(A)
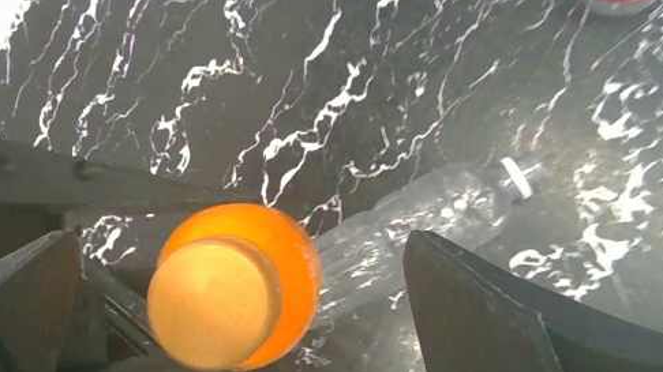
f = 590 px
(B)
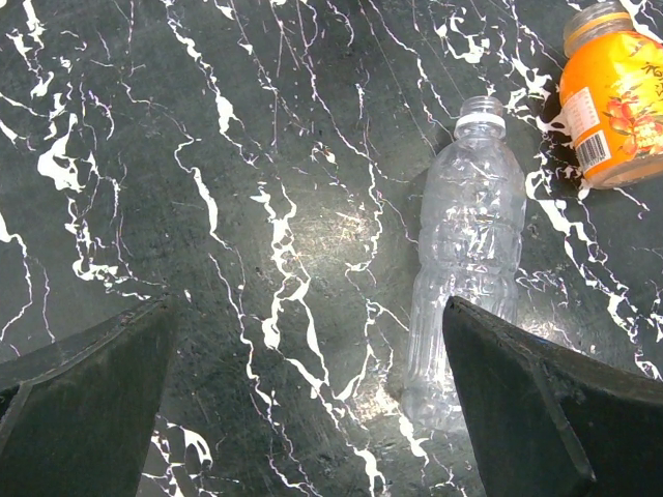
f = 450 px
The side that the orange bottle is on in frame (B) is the right.
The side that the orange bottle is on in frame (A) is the left.
